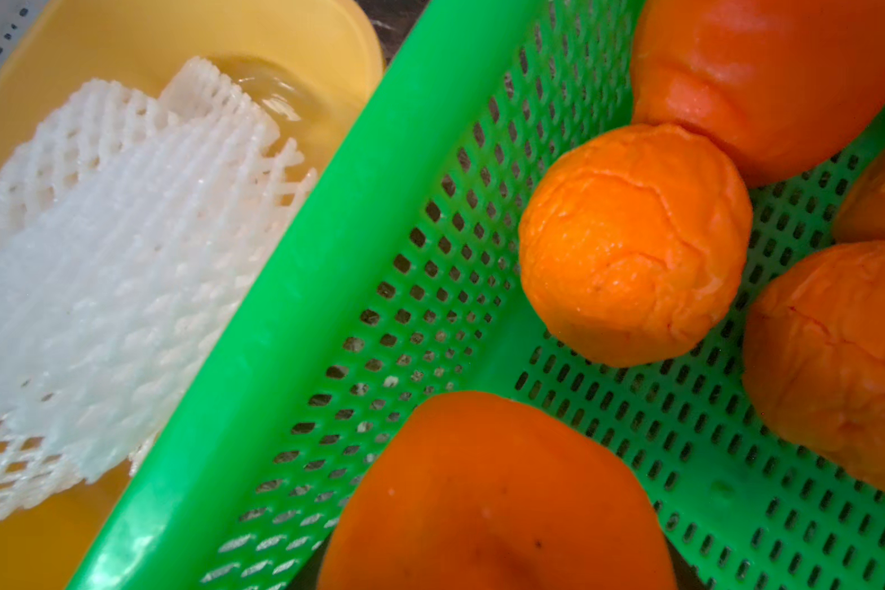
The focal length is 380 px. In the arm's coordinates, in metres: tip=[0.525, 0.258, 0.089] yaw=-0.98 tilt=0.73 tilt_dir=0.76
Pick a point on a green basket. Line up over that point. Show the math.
Green basket: at (387, 315)
Where the gripper would land: (492, 523)
Gap right in the picture ~ -0.026 m
Gap up in the picture ~ 0.047 m
Picture right, in the arm's axes = (cos(yaw), sin(yaw)) = (cos(-0.98), sin(-0.98)) = (0.557, -0.830)
Picture up, in the arm's axes = (-sin(yaw), cos(yaw)) = (0.830, 0.557)
Move = gap right * picture right + gap up * picture up = -0.026 * (0.557, -0.830) + 0.047 * (0.830, 0.557) = (0.025, 0.048) m
Target = tip + move = (0.525, 0.258) + (0.025, 0.048) = (0.550, 0.306) m
Distance to move = sqrt(0.025**2 + 0.048**2) = 0.054 m
Already lined up (within 0.02 m)? 0.054 >= 0.02, so no
